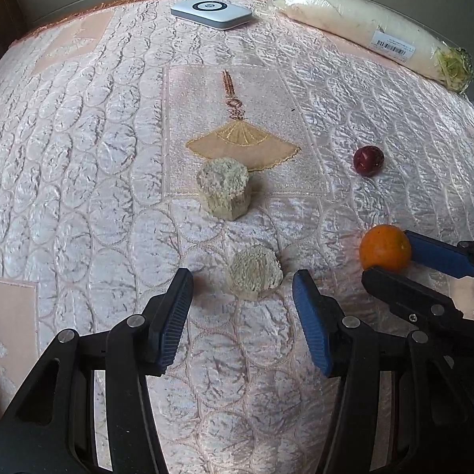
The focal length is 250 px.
Q1. In this image, is the larger beige chunk at pixel [224, 189] narrower than 0.05 metres?
A1. Yes.

